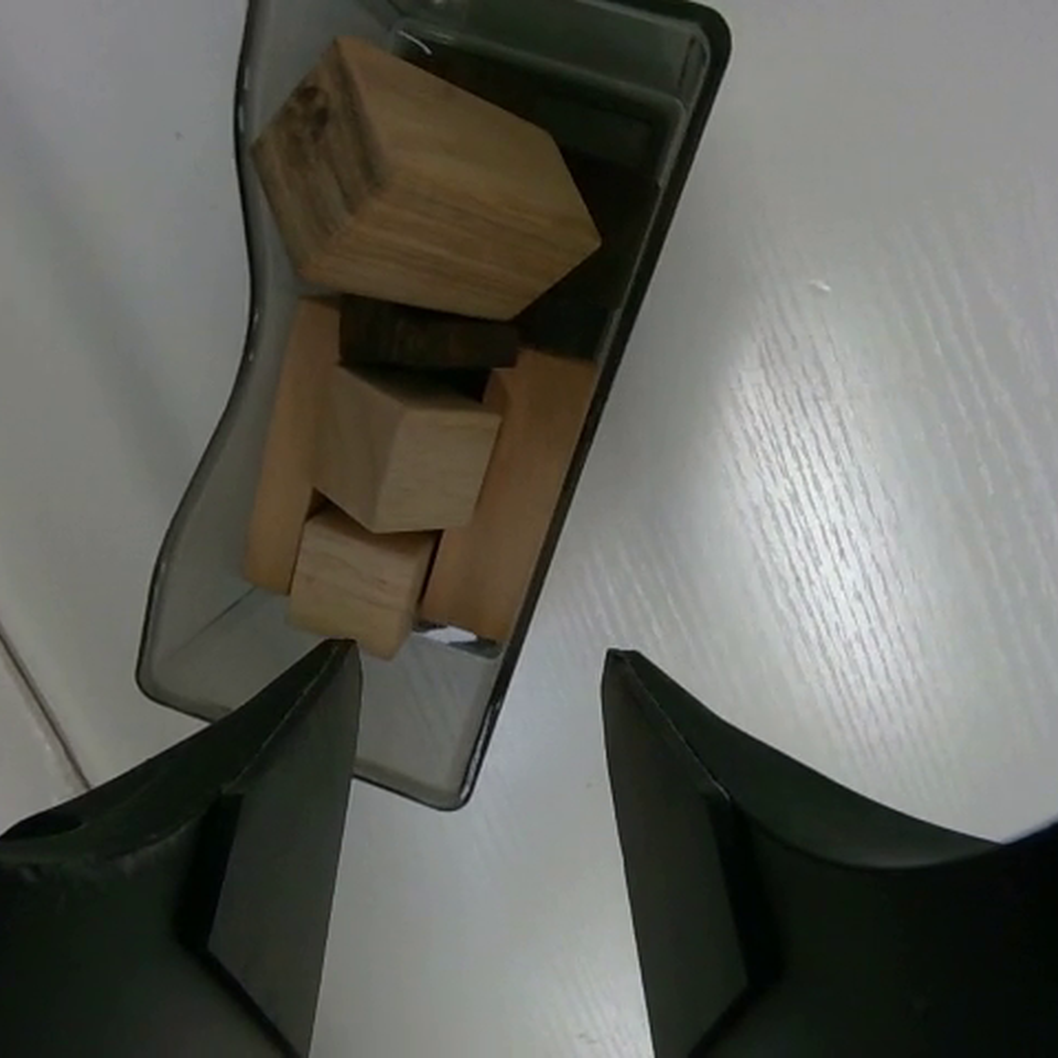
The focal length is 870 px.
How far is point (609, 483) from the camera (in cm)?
22.4
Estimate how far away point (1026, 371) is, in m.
0.197
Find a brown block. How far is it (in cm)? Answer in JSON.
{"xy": [422, 197], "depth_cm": 14.1}
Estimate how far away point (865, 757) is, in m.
0.235
